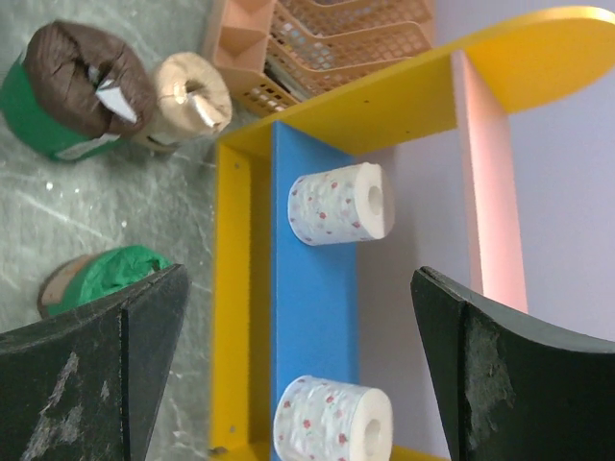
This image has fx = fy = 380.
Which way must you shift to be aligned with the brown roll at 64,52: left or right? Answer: left
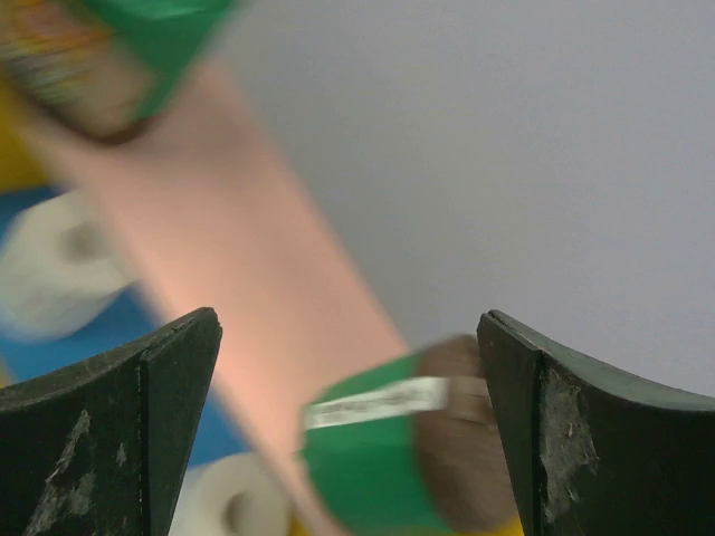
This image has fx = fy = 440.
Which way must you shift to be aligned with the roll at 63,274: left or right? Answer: left
